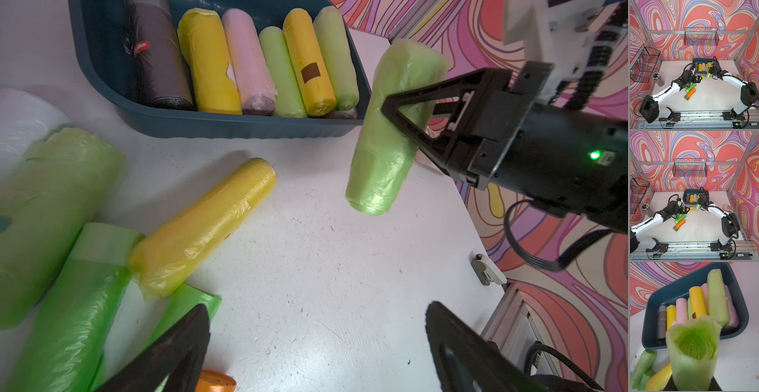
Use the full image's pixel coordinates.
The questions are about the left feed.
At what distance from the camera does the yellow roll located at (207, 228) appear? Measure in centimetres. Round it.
20 cm
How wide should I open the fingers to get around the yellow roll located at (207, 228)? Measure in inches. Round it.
2 in
